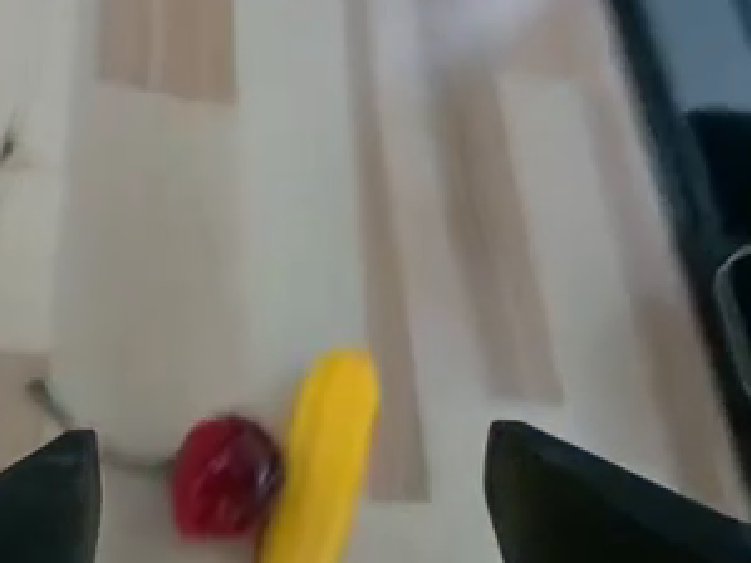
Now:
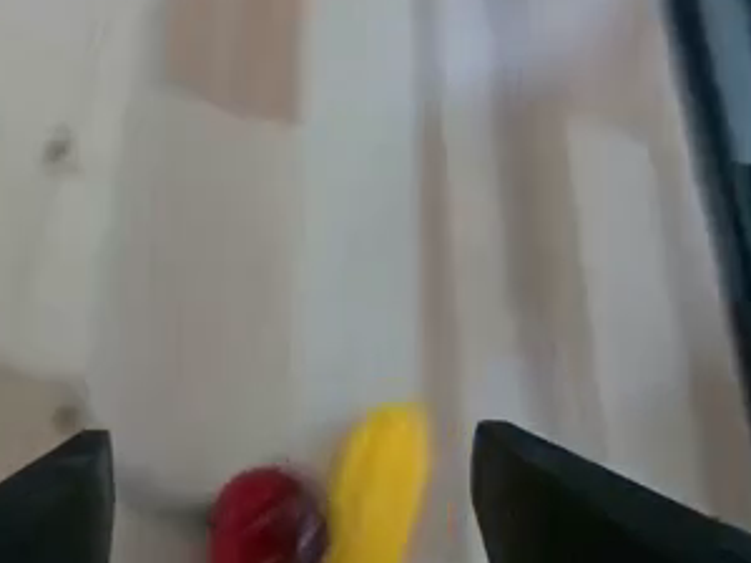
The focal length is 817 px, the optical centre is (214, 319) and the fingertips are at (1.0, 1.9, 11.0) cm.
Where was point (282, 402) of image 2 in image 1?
[234, 360]
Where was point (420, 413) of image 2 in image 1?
[368, 355]
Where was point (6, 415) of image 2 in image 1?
out of view
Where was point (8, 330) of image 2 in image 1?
out of view
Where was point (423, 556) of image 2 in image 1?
[380, 488]
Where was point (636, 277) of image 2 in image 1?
[578, 220]
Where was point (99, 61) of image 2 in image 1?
[40, 62]
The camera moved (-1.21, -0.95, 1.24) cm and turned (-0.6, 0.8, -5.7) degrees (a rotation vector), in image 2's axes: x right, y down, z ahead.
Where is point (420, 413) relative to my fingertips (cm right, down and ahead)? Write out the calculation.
In image 1: (368, 355)
Lens distortion: small
Without the rotation = (368, 355) rotated by (0.6, -0.8, 5.7) degrees = (352, 361)
Disparity in x = 352 - 420 = -68 px
Pixels from centre = 352 - 214 = 138 px
Depth = (focal length * move right - pixels from centre * move ahead) / disparity = (817 * (-1.21) - 138 * 1.24) / (-68) = (-988.57 - 171.12) / (-68) = -1159.69 / (-68) = 17.1 cm
Right of the camera = (x - centre x) * depth / focal length = (420 - 214) * 17.1 / 817 = 4.3 cm
Down from the camera = (y - centre y) * depth / focal length = (413 - 319) * 17.1 / 817 = 2.0 cm
Offset = (right, down, depth) - fingertips = (4.3, 2.0, 17.1) - (1.0, 1.9, 11.0) = (3.3, 0.1, 6.1) cm
Would the fingertips close on that exact spot? no
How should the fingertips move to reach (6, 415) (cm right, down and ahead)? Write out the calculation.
In image 1: out of view, so can't triangulate
Estimated depth ~ 14.6 cm
Right of the camera = (x - centre x) * depth / focal length = (6 - 214) * 14.6 / 817 = -3.7 cm
Down from the camera = (y - centre y) * depth / focal length = (415 - 319) * 14.6 / 817 = 1.7 cm
Offset = (right, down, depth) - fingertips = (-3.7, 1.7, 14.6) - (1.0, 1.9, 11.0) = (-4.7, -0.2, 3.6) cm
Would the fingertips close on that exact spot? no
